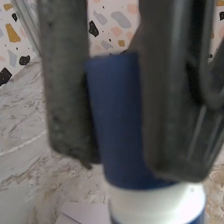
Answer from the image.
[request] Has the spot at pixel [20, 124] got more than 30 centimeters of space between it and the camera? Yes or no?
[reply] yes
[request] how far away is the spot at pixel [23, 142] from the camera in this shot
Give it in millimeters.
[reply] Approximately 520 millimeters.
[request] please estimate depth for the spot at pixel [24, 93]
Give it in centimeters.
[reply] Looks like 67.2 centimeters.
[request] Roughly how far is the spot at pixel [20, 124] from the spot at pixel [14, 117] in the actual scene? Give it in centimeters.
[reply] It's about 3.5 centimeters.
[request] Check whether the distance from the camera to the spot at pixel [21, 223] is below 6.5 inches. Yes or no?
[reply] no
